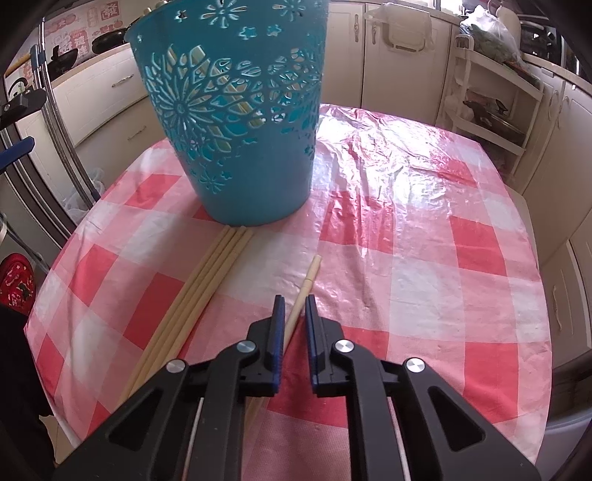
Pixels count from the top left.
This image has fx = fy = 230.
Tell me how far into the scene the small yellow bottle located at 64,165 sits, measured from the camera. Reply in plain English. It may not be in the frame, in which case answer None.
None
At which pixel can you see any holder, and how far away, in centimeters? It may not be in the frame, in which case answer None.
237,122, 10.0 cm
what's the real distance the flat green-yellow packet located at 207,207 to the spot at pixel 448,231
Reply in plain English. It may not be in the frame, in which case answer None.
None
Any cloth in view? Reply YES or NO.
YES
